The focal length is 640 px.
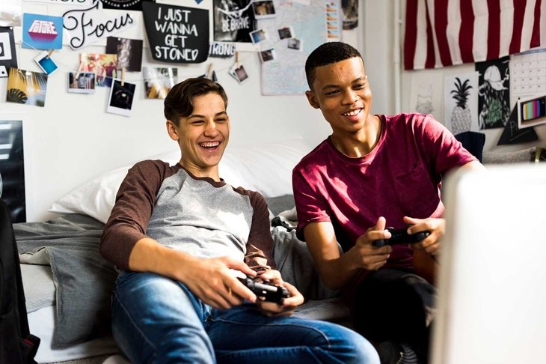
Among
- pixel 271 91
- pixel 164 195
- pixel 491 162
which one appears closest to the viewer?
pixel 164 195

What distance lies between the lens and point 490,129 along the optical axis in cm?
262

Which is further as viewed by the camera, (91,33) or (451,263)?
(91,33)

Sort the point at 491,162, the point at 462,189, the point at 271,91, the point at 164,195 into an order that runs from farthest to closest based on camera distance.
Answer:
the point at 271,91 > the point at 491,162 > the point at 164,195 > the point at 462,189

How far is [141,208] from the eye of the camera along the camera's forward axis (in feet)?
4.75

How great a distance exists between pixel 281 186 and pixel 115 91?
776 millimetres

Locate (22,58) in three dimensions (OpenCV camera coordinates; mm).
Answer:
(-943, -466, 2404)

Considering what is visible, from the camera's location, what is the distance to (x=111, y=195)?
7.27 ft

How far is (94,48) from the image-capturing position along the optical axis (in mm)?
2535

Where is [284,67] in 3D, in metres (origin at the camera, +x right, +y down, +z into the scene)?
(0.05, -0.54, 2.98)

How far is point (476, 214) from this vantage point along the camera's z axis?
0.65 metres

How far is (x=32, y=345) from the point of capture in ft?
4.29

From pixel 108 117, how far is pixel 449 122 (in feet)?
4.80

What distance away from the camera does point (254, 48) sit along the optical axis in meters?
2.90

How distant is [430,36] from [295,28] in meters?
0.62

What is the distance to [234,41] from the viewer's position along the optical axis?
2.85m

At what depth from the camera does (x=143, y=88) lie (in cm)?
265

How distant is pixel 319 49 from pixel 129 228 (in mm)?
699

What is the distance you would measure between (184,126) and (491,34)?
1495 mm

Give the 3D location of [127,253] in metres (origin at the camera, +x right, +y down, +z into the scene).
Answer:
(-0.30, 0.15, 1.30)

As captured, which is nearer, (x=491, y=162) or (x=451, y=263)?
(x=451, y=263)

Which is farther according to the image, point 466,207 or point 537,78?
point 537,78
